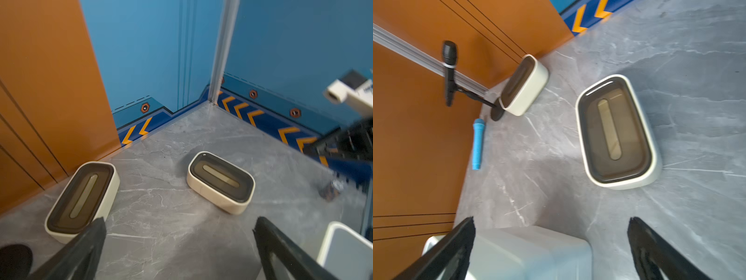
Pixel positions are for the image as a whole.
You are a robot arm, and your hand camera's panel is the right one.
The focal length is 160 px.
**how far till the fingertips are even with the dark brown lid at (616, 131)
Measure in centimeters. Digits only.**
20

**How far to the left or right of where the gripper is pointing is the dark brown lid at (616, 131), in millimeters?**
right: 118

